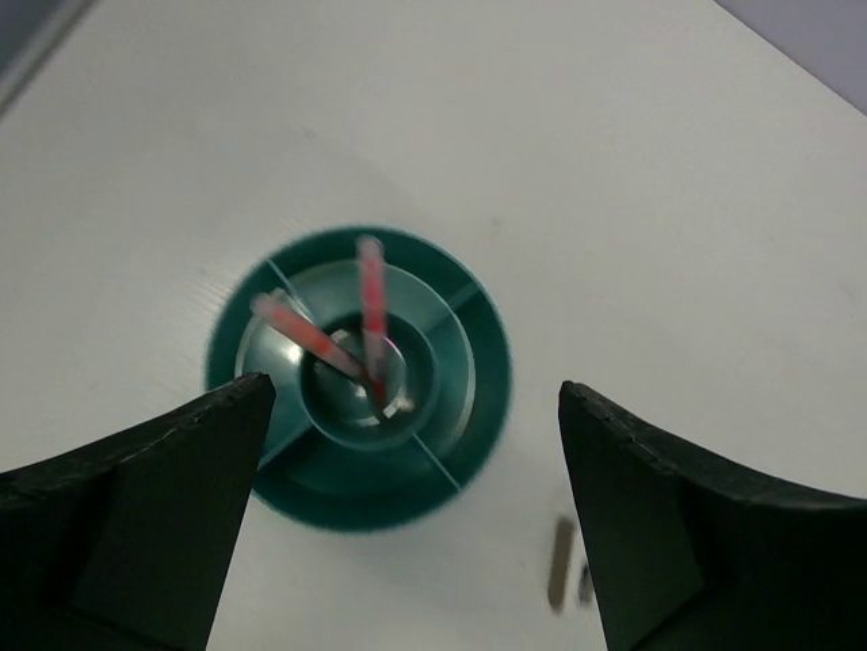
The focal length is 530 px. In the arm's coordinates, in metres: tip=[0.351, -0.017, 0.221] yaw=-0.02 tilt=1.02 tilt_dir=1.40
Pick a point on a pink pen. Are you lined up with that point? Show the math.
Pink pen: pixel (371, 267)
Spot straight below the gripper: (367, 392)
Error right in the image: about -0.006 m
Error up in the image: about 0.047 m
Image right, in the arm's axes = (cos(yaw), sin(yaw)) = (cos(-0.02), sin(-0.02)) = (1.000, -0.020)
Image up, in the arm's axes = (-sin(yaw), cos(yaw)) = (0.020, 1.000)
Move = error right * image right + error up * image up = -0.006 * (1.000, -0.020) + 0.047 * (0.020, 1.000) = (-0.005, 0.047) m
Target = tip + move = (0.351, -0.017) + (-0.005, 0.047) = (0.346, 0.030) m
Length of the move = sqrt((-0.005)^2 + 0.047^2) = 0.047 m
Lined up (within 0.02 m)? 0.047 >= 0.02, so no
